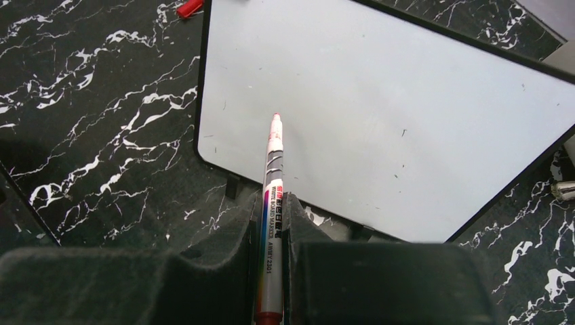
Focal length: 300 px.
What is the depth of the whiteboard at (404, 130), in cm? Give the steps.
Actual size ≈ 28.6 cm
Edges: (204, 55), (519, 173)
Size in the image = √((519 - 204)² + (173 - 55)²) = 336 px
Depth = focal length × actual size / size in the image = 300 × 28.6 / 336 = 25.5 cm
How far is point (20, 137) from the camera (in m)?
0.36
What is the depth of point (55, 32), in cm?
39.4
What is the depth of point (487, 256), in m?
0.36
